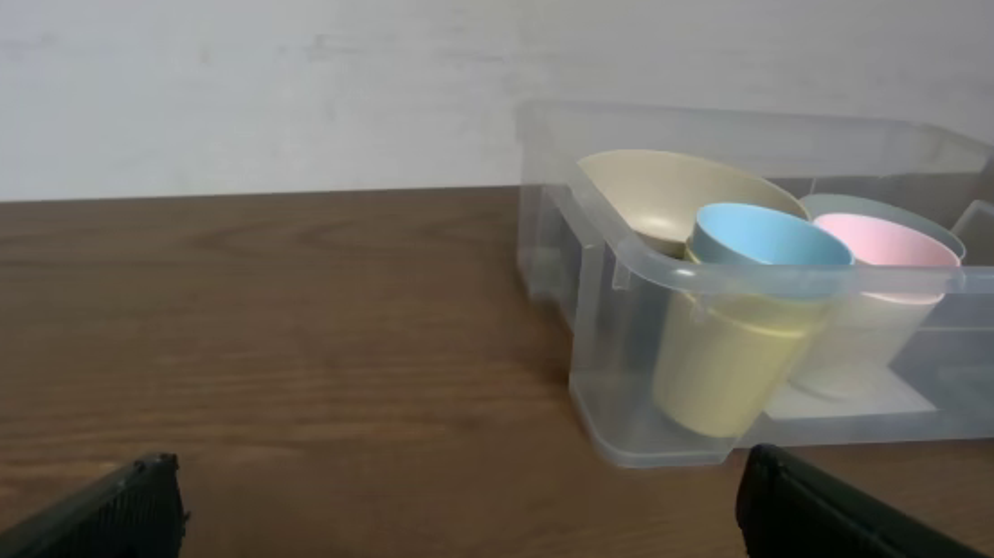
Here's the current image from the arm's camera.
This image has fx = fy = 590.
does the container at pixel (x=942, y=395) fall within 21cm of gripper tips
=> No.
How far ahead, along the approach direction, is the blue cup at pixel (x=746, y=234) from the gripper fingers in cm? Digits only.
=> 22.0
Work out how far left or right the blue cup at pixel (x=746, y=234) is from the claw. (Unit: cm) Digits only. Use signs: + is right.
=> 16.1
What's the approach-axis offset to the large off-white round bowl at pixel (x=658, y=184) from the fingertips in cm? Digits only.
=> 38.5
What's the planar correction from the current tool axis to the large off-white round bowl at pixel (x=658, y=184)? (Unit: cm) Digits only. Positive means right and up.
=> (17.0, -7.2)
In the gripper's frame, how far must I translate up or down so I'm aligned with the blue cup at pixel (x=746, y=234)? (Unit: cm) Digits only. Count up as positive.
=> -4.8
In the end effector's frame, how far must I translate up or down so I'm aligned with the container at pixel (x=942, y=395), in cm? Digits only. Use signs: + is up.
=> -13.7
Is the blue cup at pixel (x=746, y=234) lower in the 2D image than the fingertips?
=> No.
